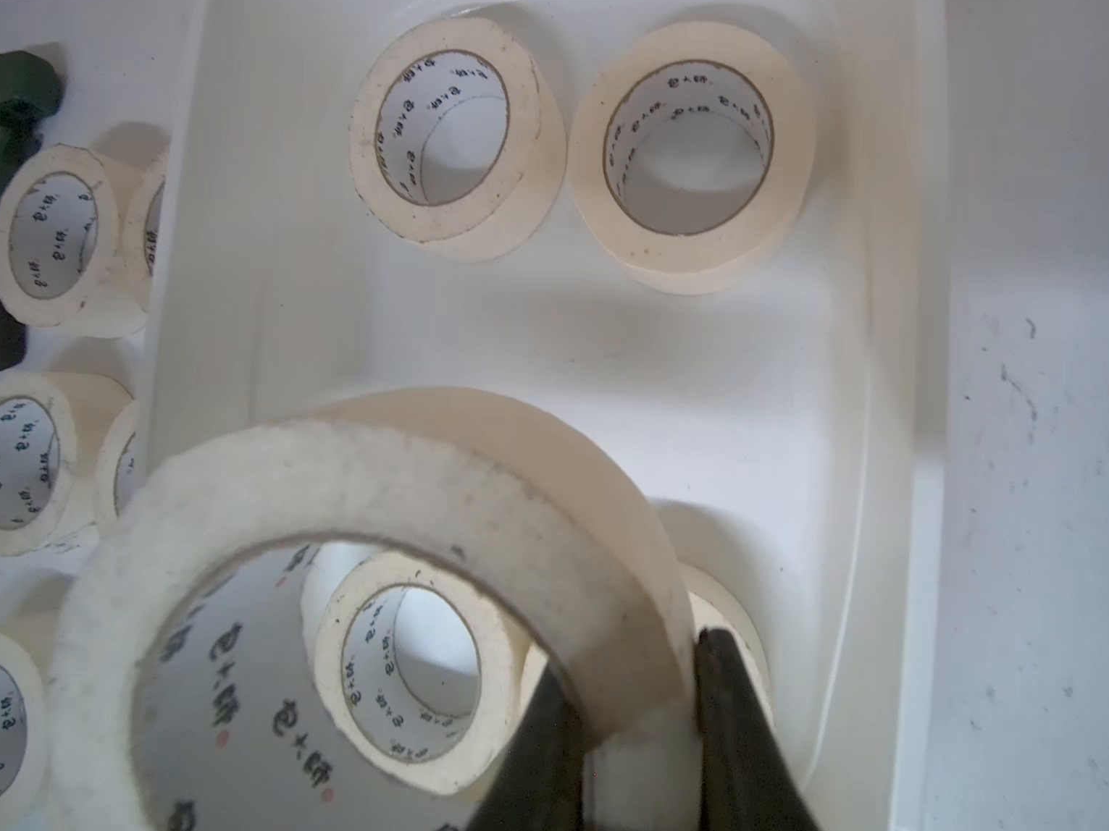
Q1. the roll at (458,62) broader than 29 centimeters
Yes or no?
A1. No.

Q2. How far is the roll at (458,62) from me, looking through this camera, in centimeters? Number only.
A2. 27.1

